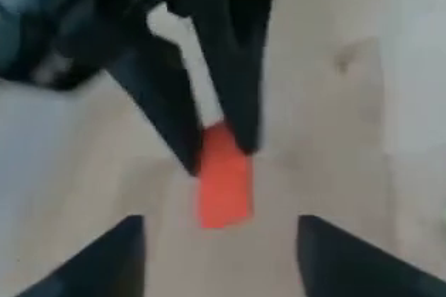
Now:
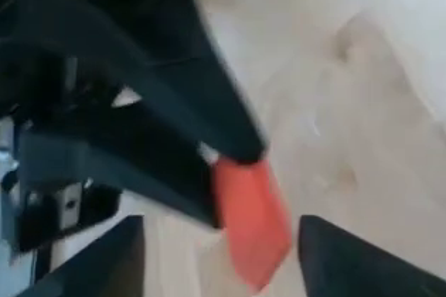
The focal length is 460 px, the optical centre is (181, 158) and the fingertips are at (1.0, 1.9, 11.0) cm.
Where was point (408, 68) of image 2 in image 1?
[387, 102]
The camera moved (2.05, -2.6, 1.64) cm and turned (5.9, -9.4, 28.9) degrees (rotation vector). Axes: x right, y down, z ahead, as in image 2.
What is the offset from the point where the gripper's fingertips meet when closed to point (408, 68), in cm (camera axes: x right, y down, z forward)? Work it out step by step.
Match in image 1: (387, 102)
Lens distortion: small
Without the rotation = (387, 102) rotated by (-5.9, 9.4, -28.9) degrees = (431, 27)
Parallax in y = 27 - 68 = -41 px
Pixels from centre = 27 - 158 = -131 px
Depth = (focal length * move down - pixels from centre * move ahead) / parallax = (460 * (-2.6) - (-131) * 1.64) / (-41) = (-1196 - (-214.84)) / (-41) = -981.16 / (-41) = 23.9 cm
Right of the camera = (x - centre x) * depth / focal length = (408 - 181) * 23.9 / 460 = 11.8 cm
Down from the camera = (y - centre y) * depth / focal length = (68 - 158) * 23.9 / 460 = -4.7 cm
From the fingertips = (right, down, depth) - fingertips = (11.8, -4.7, 23.9) - (1.0, 1.9, 11.0) = (10.8, -6.6, 12.9) cm
Between the fingers? no
